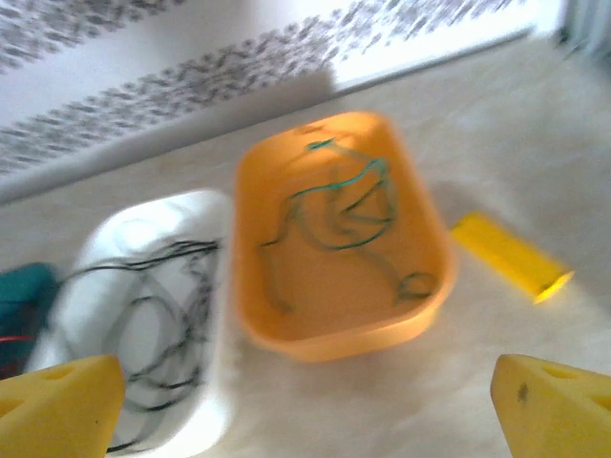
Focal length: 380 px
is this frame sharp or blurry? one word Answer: Blurry
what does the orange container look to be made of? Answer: Plastic, by the look of it
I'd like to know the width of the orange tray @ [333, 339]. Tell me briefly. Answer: Approximately 16.5 cm.
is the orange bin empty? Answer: No, there are green cords or wires in it.
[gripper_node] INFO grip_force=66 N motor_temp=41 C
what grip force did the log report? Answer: 66 N
